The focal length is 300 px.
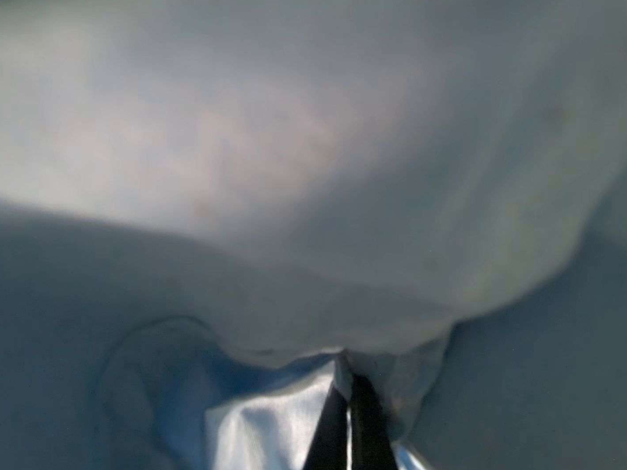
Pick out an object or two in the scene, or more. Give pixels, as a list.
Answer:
- shirt (325, 146)

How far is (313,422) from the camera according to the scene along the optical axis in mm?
118

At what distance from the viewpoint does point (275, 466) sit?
13.1 centimetres

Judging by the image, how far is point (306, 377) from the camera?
0.117 metres

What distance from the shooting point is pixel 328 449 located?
68mm

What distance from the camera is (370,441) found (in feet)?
0.225

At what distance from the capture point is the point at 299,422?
12.1 centimetres

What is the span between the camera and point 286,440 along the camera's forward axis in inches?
4.94
